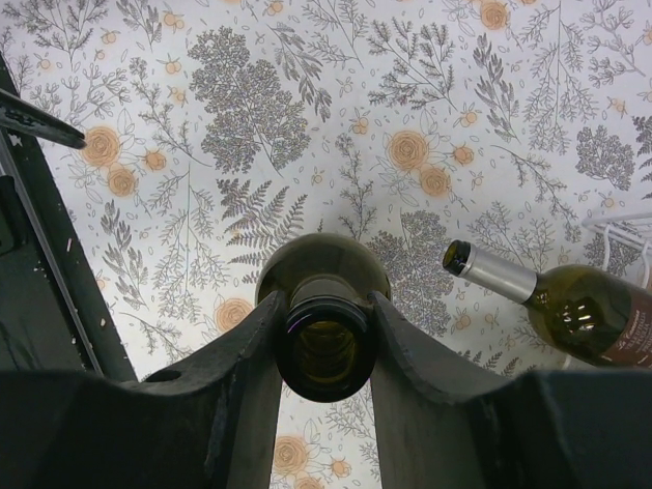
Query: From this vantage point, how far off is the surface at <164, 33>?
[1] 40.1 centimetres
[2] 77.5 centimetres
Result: 1
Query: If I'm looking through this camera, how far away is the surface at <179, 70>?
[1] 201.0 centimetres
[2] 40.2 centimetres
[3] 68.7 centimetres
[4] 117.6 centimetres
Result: 2
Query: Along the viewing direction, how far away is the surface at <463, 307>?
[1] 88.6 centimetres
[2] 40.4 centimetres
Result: 2
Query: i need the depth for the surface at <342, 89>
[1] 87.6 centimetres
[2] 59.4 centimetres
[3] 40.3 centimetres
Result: 3
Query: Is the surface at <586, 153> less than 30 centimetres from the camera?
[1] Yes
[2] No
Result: 2
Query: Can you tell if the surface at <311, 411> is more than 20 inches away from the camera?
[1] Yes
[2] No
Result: 2
